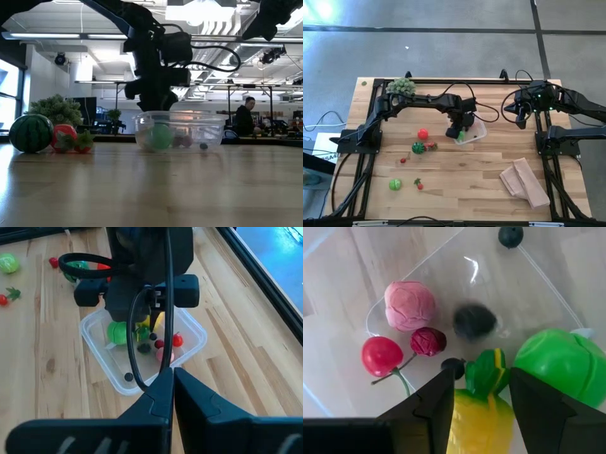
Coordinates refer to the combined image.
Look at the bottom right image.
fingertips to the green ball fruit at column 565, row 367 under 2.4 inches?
Yes.
